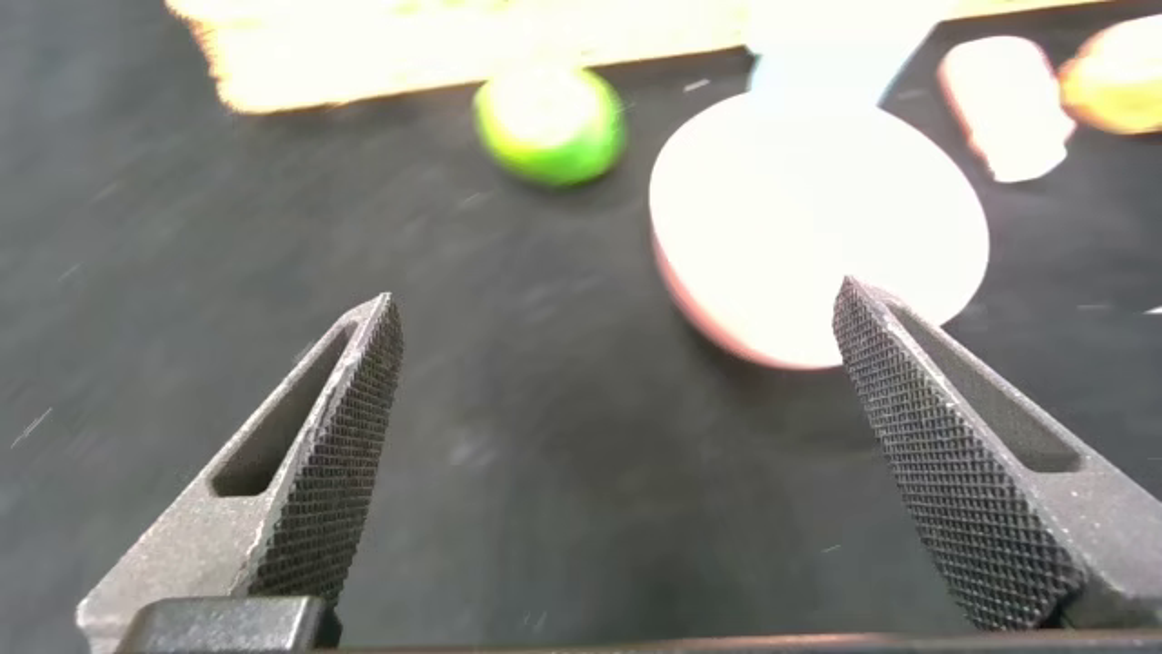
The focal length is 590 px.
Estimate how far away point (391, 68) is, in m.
0.376
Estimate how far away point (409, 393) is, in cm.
29.4
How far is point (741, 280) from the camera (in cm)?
33.1
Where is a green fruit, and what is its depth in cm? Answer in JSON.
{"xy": [551, 126], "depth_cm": 32.1}
